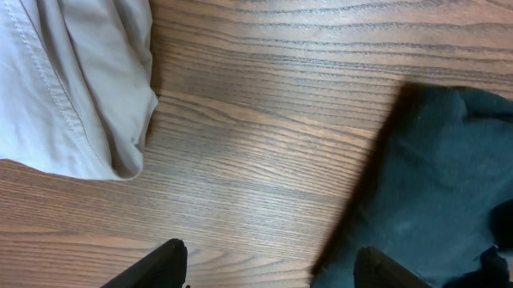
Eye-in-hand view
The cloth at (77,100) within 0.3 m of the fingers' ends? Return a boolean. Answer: true
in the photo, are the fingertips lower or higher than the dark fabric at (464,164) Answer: lower
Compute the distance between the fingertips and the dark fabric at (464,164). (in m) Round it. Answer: 0.21 m
